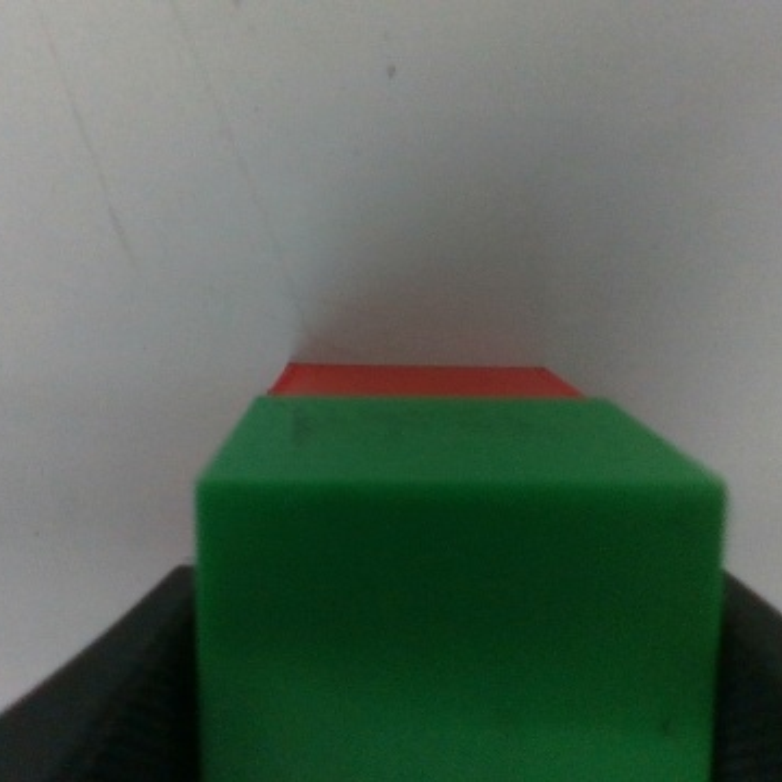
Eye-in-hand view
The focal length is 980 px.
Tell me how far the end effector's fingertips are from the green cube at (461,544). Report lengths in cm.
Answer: Something like 2.9 centimetres.
